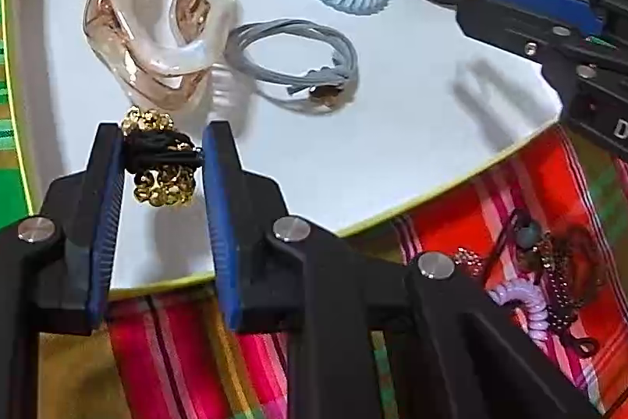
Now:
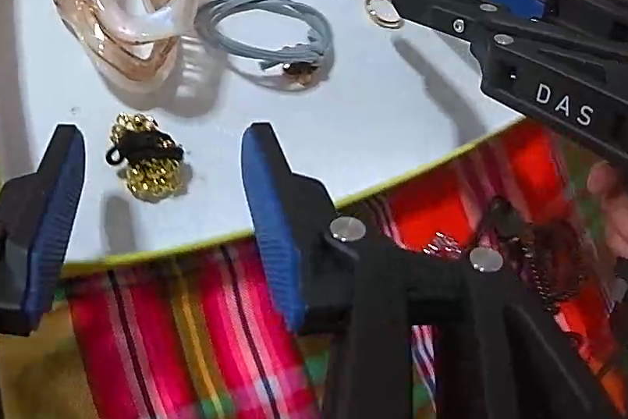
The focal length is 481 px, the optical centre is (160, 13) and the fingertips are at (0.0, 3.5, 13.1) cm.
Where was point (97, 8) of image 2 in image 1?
[128, 40]
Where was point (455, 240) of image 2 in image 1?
[476, 254]
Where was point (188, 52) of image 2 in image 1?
[217, 79]
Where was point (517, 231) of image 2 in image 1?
[536, 241]
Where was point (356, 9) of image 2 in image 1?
[378, 29]
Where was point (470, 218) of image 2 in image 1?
[491, 232]
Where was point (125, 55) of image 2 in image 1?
[158, 86]
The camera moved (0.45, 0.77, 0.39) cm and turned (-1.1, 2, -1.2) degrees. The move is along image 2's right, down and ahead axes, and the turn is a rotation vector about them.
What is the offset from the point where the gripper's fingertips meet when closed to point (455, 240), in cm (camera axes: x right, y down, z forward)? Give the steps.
In image 1: (476, 254)
Lens distortion: too large to triangulate
Depth by eye ≈ 15.2 cm
Right of the camera ≈ 11.9 cm
Down from the camera ≈ 9.2 cm
From the fingertips = (right, down, depth) - fingertips = (11.9, 9.2, 15.2) - (0.0, 3.5, 13.1) = (11.9, 5.7, 2.1) cm
Between the fingers? no
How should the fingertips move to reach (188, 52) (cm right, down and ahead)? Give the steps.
In image 1: (217, 79)
Lens distortion: small
Corrected for the turn = (217, 79) rotated by (1.1, -2, 1.2) degrees = (199, 70)
Shift in y = 70 - 52 = 18 px
Pixels from centre = 70 - 13 = 57 px
Depth = (focal length × move down - pixels from centre × move ahead) / shift = (481 × 0.77 - 57 × 0.39) / 18 = (370.37 - 22.23) / 18 = 348.14 / 18 = 19.3 cm
Right of the camera = (x - centre x) × depth / focal length = (188 - 160) × 19.3 / 481 = 1.1 cm
Down from the camera = (y - centre y) × depth / focal length = (52 - 13) × 19.3 / 481 = 1.6 cm
From the fingertips = (right, down, depth) - fingertips = (1.1, 1.6, 19.3) - (0.0, 3.5, 13.1) = (1.1, -1.9, 6.2) cm
Between the fingers? no
